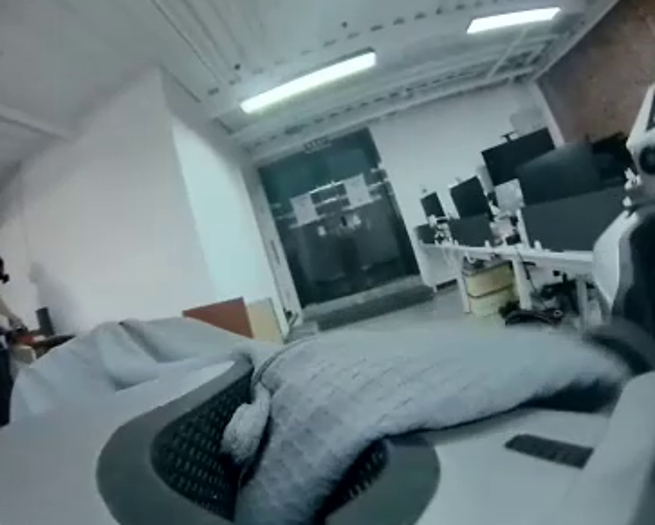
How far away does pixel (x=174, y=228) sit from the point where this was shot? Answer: 160.0 centimeters
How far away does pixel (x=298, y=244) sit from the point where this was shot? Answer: 434.9 centimeters
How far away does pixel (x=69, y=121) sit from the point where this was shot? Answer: 152.1 centimeters
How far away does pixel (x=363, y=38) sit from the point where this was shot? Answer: 218.7 centimeters
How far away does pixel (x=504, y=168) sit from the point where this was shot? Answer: 355.5 centimeters
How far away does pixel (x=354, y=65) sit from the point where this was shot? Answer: 192.8 centimeters
